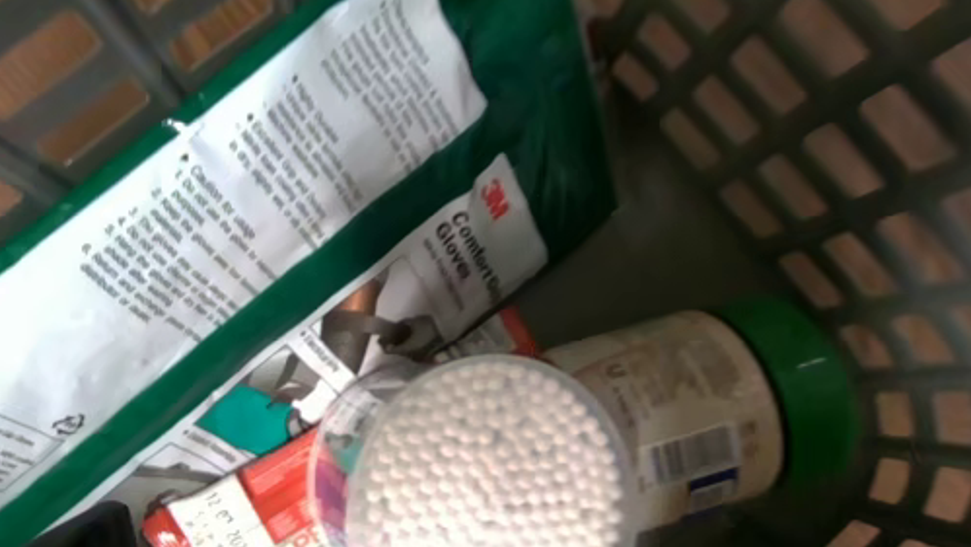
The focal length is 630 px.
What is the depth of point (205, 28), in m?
0.139
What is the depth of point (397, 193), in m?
0.195
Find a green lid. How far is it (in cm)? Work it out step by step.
Location: (806, 372)
Endpoints: (763, 299), (832, 477)
Size in pixels = sqrt((832 - 763)**2 + (477 - 299)**2) = 191 px
True size ~ 6.2 cm
Distance from the camera = focal length * true size / size in pixels = 630 * 6.2 / 191 = 20.5 cm
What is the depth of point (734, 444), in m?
0.192
